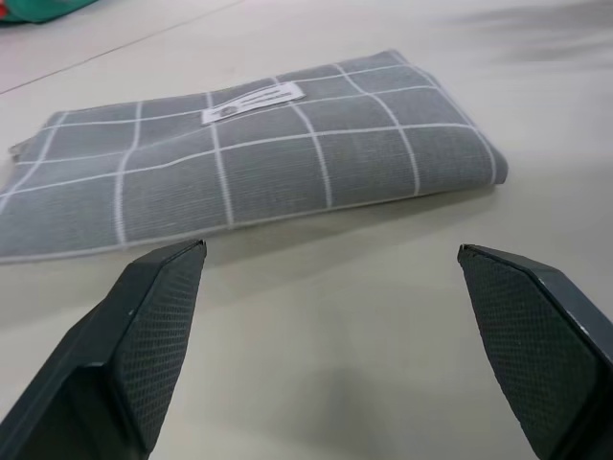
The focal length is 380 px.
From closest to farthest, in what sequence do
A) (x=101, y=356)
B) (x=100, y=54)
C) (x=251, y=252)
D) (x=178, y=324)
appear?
1. (x=101, y=356)
2. (x=178, y=324)
3. (x=251, y=252)
4. (x=100, y=54)

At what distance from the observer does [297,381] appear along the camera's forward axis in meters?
0.12

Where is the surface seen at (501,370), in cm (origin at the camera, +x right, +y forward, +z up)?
(4.2, 8.1, -3.0)

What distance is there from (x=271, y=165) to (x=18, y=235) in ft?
0.36

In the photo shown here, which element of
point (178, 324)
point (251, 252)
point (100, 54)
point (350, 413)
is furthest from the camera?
point (100, 54)

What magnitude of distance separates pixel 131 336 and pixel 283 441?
0.231 ft

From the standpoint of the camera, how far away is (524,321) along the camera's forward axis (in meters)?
0.07

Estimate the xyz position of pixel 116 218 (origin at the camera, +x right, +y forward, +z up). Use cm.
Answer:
(-8.0, 15.8, 0.6)

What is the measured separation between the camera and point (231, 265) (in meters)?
0.16

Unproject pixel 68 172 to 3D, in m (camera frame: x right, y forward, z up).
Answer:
(-0.114, 0.180, 0.028)

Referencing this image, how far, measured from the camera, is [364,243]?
166 mm

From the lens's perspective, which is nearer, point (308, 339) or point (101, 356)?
point (101, 356)

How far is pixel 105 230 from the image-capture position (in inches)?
6.16

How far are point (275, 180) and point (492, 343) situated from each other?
10.5 centimetres

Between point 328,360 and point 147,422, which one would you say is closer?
point 147,422

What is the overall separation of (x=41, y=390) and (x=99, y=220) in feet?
0.39

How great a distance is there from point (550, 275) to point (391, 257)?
0.292 ft

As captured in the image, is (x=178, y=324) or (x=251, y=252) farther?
(x=251, y=252)

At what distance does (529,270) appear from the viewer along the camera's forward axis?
2.88 inches

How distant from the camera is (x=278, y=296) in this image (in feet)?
0.49

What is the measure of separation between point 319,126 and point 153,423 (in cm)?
14.1

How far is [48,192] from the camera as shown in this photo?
168mm

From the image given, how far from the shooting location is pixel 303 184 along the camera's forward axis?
162mm
